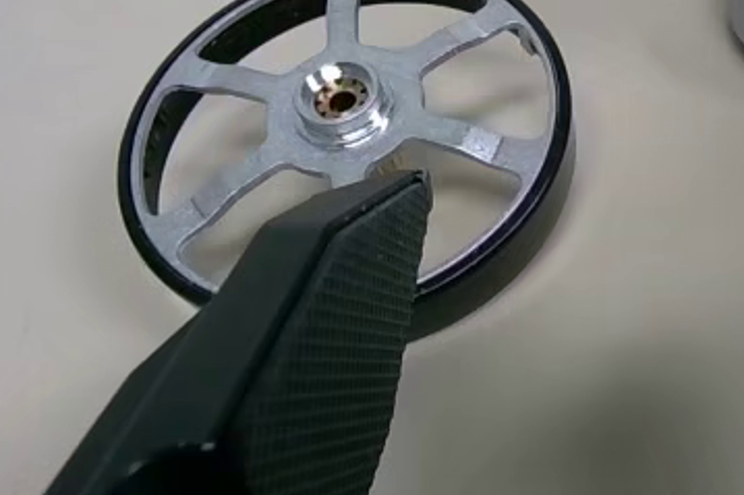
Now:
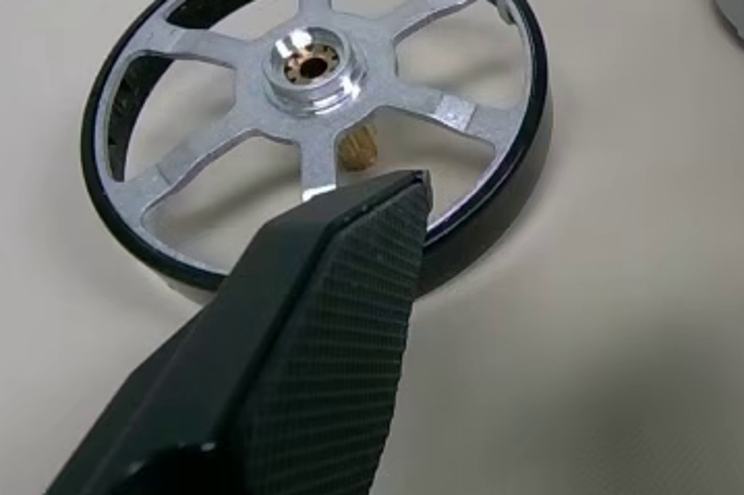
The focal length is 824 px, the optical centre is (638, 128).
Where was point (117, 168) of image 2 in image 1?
[152, 201]
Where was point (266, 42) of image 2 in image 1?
[296, 76]
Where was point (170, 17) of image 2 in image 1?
[202, 52]
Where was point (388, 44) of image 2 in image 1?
[415, 77]
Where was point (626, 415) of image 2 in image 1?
[653, 442]
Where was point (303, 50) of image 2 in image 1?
[332, 84]
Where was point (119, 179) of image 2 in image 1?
[154, 212]
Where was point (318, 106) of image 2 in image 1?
[347, 139]
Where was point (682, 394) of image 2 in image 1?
[708, 421]
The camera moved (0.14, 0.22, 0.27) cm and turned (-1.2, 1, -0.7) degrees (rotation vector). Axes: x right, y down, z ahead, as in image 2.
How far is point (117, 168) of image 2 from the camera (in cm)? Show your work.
Same point in image 1: (152, 201)
Lens distortion: too large to triangulate
Estimated depth ≈ 14.7 cm
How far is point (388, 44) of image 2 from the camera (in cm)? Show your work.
Same point in image 1: (415, 77)
Lens distortion: small
Corrected for the turn = (415, 77) rotated by (1.2, -1, 0.7) degrees = (400, 57)
Parallax in y = 57 - 44 = 13 px
Pixels from centre = 57 - 128 = -71 px
Depth = (focal length · move down - pixels from centre · move ahead) / parallax = (824 · 0.22 - (-71) · 0.27) / 13 = (181.28 - (-19.17)) / 13 = 200.45 / 13 = 15.4 cm
